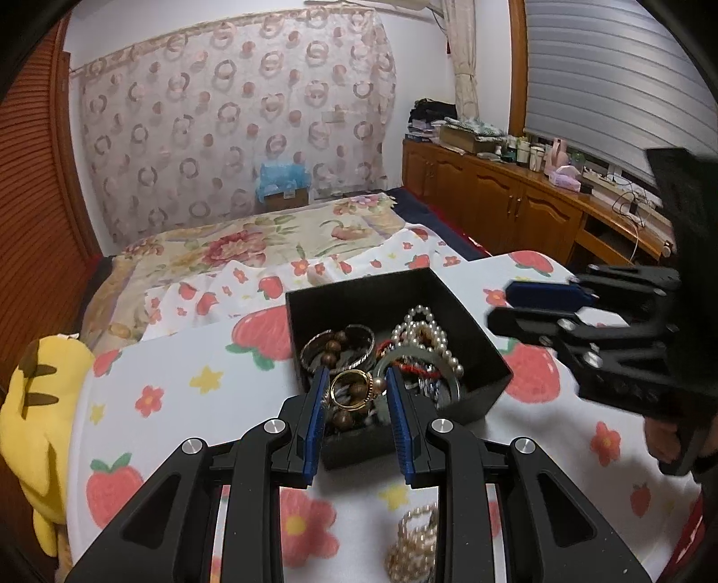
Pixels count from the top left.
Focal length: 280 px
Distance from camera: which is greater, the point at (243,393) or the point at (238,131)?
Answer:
the point at (238,131)
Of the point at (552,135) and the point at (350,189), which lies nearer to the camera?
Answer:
the point at (552,135)
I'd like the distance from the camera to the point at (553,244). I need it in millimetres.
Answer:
1068 millimeters
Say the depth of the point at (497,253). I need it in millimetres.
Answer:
1445 millimeters
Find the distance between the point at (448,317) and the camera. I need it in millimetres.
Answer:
222 millimeters
